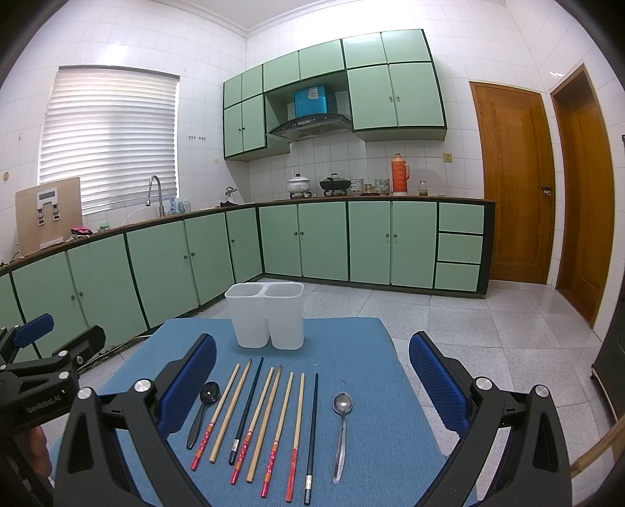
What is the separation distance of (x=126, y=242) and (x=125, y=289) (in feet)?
1.002

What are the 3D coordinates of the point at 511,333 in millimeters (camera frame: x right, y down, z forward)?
(1281, 438, 1096)

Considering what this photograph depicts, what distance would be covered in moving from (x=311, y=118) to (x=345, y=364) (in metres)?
2.136

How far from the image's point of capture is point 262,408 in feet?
1.026

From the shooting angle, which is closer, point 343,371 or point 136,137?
point 343,371

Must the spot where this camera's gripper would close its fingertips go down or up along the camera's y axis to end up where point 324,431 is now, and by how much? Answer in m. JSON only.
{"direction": "down", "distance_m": 0.188}

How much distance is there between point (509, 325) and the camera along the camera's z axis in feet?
3.888

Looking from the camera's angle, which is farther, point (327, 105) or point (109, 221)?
point (327, 105)

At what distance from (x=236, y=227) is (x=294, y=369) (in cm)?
192.0

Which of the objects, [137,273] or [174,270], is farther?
[174,270]

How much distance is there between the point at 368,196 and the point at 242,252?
1263 millimetres

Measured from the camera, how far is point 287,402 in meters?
0.325

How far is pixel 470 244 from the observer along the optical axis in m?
1.539

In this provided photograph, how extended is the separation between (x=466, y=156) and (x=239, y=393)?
247.9 cm

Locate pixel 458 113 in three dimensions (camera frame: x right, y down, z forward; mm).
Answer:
(1419, -1476, 1654)

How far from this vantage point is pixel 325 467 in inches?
8.31

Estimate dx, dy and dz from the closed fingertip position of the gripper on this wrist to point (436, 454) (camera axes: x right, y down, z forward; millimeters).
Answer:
(154, 201, 70)

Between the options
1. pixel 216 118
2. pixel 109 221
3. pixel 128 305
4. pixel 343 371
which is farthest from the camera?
pixel 216 118

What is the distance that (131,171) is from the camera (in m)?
1.542

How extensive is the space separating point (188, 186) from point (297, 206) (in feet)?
3.876

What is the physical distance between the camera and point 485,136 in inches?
63.03

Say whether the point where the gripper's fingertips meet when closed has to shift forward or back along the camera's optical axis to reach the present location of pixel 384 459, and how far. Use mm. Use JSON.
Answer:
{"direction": "forward", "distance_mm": 83}

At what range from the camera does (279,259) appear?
240.6 centimetres

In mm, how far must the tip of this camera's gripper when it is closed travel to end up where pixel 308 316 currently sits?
1570

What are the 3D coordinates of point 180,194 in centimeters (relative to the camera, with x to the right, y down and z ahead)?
(-132.1, -71.2, 206.3)

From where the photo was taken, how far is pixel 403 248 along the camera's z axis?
71.18 inches

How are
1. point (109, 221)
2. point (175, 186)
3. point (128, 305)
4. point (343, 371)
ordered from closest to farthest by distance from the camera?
1. point (343, 371)
2. point (128, 305)
3. point (109, 221)
4. point (175, 186)
